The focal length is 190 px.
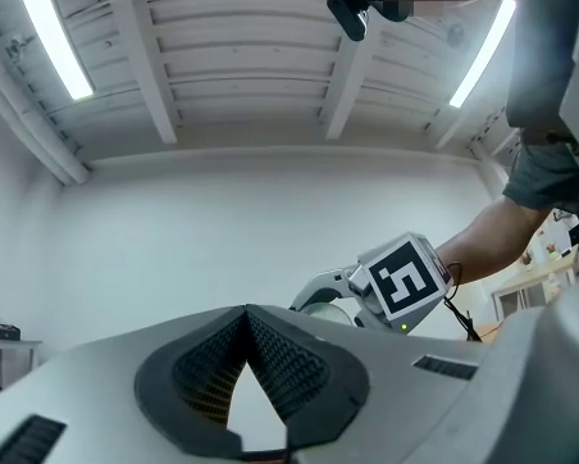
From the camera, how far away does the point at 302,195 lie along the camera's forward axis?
1697 mm

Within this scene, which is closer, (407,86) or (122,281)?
(122,281)

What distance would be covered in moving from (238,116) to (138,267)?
1.667 m

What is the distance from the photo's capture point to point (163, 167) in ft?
5.113

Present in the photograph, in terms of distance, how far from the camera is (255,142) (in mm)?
1634

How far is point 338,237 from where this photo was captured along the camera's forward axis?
5.300ft

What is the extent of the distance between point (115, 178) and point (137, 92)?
35.95 inches

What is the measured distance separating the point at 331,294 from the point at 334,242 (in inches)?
54.02

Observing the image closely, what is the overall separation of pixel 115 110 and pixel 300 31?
1.879m

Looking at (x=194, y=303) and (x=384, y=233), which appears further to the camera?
(x=384, y=233)

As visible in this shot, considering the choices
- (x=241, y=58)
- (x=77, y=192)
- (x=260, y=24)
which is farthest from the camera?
(x=77, y=192)

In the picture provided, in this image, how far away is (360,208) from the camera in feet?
5.737

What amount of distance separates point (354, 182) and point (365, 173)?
201mm

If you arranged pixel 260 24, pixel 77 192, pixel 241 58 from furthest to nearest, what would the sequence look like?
pixel 77 192 > pixel 241 58 > pixel 260 24

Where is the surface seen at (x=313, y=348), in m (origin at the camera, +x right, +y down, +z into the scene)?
(0.011, 0.046, 0.073)

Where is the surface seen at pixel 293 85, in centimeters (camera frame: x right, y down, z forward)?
(9.5, -129.5, 144.8)

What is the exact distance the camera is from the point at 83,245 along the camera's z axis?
45.87 inches

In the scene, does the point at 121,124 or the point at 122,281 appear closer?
the point at 122,281

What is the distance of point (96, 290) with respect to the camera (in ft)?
3.556

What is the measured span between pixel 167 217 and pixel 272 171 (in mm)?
1041

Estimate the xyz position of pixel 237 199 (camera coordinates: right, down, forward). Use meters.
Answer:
(-0.439, -0.277, 1.585)

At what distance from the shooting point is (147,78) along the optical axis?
2.876 feet

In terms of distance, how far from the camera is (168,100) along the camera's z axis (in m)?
1.173
